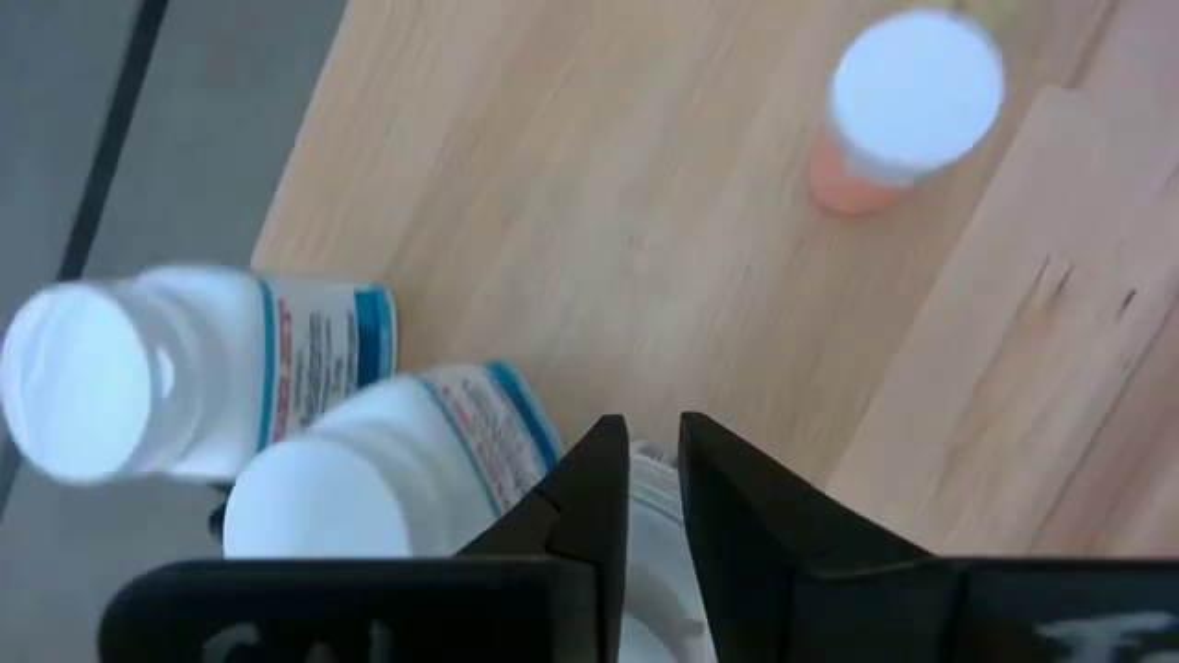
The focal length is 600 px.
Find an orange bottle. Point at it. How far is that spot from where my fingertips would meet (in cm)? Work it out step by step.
Where the fingertips would meet: at (650, 442), depth ≈ 11.0 cm
Orange bottle: at (905, 111), depth ≈ 9.7 cm
Ahead = object depth − fingertip depth = 9.7 − 11.0 = -1.3 cm
Right of the fingertips ≈ 4.1 cm
Down from the fingertips ≈ -5.6 cm
Total distance = √(ahead² + right² + down²) = √((-1.3)² + 4.1² + (-5.6)²) = 7.1 cm
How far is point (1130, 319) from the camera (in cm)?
26.6
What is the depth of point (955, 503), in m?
0.286
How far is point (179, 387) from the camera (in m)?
0.113
